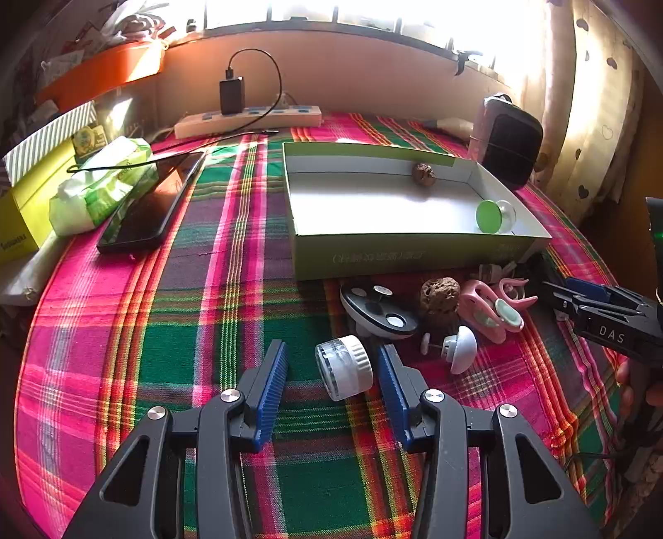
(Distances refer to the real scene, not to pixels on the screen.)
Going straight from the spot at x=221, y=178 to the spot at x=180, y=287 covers 5.5in.
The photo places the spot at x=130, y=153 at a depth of 7.8in.
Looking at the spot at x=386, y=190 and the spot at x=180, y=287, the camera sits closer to the spot at x=180, y=287.
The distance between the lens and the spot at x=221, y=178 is 9.1in.
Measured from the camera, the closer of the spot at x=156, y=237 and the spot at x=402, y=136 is the spot at x=156, y=237.
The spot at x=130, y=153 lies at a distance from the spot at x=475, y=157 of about 17.5in.
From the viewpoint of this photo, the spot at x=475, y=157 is 11.4in away.
